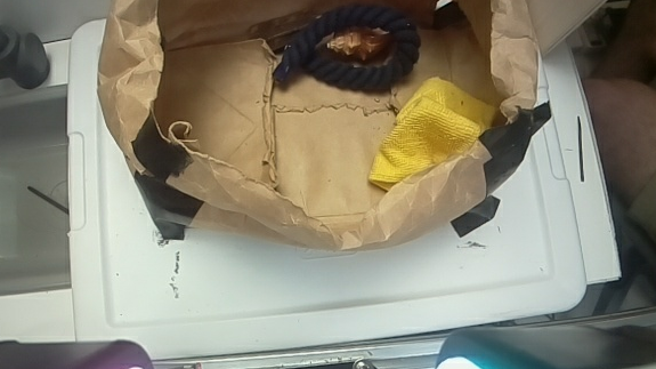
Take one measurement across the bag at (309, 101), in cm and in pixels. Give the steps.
Physical size ≈ 23.5 cm
Edges: (100, 101), (534, 101)
Apparent size = 534 - 100 = 434 px
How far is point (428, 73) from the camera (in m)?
0.298
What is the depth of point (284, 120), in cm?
29.8
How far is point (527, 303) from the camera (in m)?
0.281
